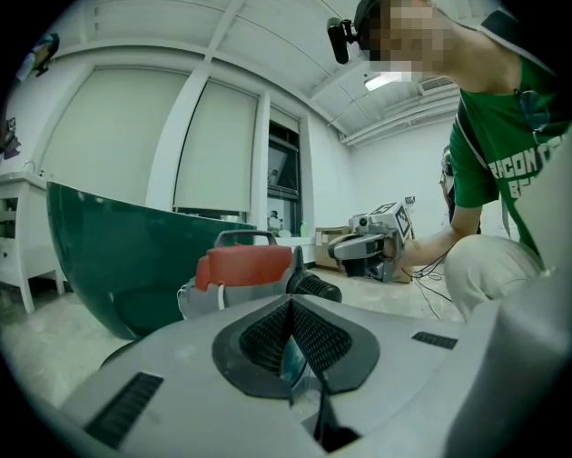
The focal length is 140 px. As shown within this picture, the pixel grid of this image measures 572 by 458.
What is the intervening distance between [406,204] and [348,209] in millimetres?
1094

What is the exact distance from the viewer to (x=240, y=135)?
1453 millimetres

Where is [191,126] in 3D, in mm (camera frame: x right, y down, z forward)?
(-1026, -1099, 1100)

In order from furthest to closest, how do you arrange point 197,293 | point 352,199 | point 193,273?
point 352,199 → point 193,273 → point 197,293

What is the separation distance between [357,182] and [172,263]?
323.5cm

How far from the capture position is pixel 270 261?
22.4cm

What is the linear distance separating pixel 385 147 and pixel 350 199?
1.38m

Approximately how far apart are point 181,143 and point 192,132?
31.2 centimetres

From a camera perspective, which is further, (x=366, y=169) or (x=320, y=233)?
(x=366, y=169)

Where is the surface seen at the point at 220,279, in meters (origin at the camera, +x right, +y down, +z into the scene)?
(-0.103, 0.079, 0.196)

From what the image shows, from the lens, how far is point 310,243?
1.83 m

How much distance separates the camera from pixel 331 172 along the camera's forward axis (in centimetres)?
223.4

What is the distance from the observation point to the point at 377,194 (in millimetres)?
2401

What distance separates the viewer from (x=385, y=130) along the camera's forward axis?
2.09 metres

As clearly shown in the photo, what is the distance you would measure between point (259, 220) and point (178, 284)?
39.97 inches

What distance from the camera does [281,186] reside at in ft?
6.21

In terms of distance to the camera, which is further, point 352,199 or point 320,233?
point 352,199

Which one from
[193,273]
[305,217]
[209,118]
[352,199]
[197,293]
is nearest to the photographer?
[197,293]

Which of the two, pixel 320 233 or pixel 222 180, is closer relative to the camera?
pixel 222 180

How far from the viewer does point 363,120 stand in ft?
7.20

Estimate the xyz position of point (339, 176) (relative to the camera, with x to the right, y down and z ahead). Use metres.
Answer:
(0.986, -0.973, 2.364)

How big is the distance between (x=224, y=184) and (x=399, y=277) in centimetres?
191.9

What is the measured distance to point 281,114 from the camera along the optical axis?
1870 millimetres
